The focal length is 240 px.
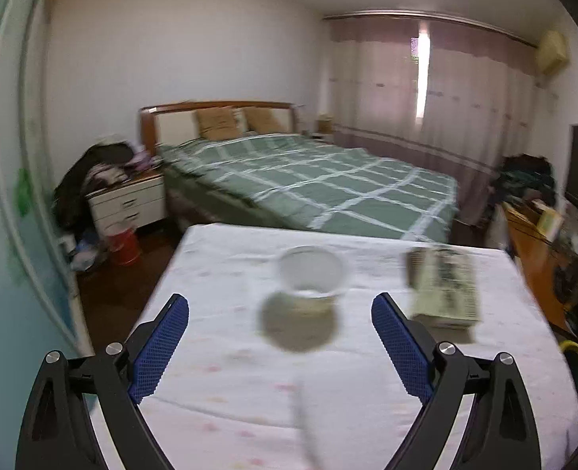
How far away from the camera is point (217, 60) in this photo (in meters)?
1.929

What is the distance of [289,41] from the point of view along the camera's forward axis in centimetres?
243.6

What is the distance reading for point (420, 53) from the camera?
81.62 inches

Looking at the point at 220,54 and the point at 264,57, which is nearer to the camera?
the point at 220,54

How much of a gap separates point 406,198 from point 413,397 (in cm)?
118.4

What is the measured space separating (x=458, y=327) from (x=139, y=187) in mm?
1890

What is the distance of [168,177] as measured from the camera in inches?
63.77

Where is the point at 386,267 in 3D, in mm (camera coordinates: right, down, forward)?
(153, 51, 361)

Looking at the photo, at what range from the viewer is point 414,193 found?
1.268 meters

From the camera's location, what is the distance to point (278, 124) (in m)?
2.577

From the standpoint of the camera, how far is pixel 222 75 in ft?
6.719

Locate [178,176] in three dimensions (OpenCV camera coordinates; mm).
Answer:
(-759, -403, 1532)

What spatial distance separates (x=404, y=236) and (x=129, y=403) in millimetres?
888

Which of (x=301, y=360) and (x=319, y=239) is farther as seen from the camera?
(x=319, y=239)

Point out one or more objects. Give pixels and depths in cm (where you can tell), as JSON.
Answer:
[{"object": "green checked bed", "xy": [311, 178], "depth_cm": 143.8}, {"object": "clear plastic cup", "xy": [311, 272]}, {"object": "folded newspaper", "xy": [443, 288], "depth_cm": 26.5}]

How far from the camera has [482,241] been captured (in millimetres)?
2099

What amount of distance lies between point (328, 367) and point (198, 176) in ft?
4.657

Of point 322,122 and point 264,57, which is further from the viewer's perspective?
point 322,122
